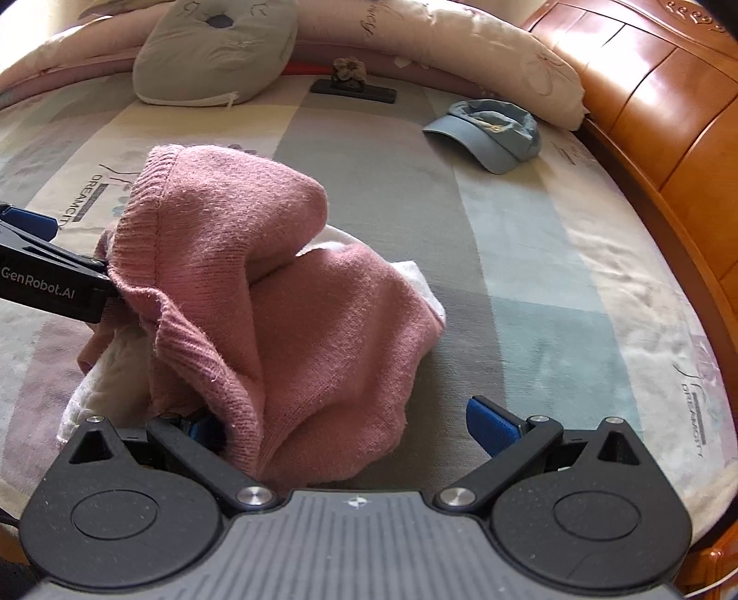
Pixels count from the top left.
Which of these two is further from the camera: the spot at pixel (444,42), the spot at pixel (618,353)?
the spot at pixel (444,42)
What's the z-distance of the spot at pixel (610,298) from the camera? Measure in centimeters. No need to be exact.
34 centimeters
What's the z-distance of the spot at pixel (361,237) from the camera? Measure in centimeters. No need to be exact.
32 centimeters
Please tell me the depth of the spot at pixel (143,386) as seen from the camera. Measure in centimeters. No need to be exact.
14 centimeters
